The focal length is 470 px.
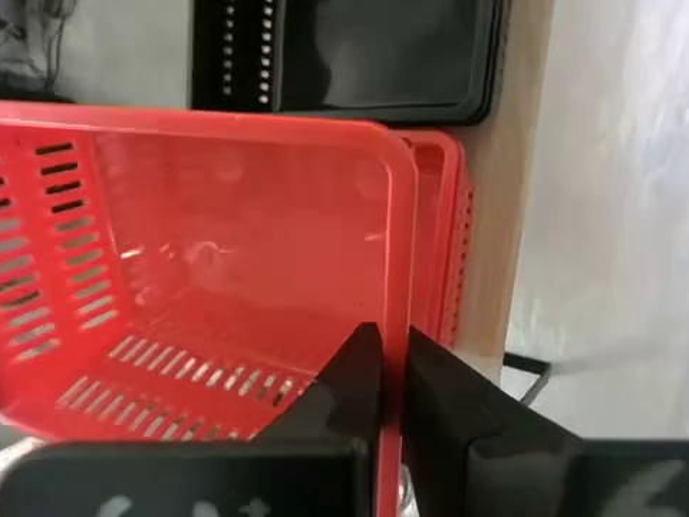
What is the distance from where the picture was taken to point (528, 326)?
0.382 metres

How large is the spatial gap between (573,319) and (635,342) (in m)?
0.044

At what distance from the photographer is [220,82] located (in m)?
0.294

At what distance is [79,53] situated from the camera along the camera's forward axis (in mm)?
2334

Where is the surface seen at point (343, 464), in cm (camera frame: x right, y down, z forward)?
(0.0, 1.5, 3.5)

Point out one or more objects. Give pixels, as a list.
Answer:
- red basket (170,246)

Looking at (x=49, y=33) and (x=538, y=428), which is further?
(x=49, y=33)

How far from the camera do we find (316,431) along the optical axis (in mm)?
60

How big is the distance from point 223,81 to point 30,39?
10.221 ft

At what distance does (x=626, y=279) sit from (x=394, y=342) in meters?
0.324

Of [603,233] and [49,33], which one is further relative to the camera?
[49,33]

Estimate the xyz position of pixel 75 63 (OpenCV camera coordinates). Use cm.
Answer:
(-137.3, -99.2, 235.6)

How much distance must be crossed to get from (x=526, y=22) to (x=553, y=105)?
14.3 centimetres

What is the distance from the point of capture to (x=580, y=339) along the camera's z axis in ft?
1.184

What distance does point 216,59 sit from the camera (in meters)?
0.289

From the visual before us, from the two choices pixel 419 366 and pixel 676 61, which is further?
pixel 676 61

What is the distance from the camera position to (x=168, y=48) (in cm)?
190.7

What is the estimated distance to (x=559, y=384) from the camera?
1.219ft
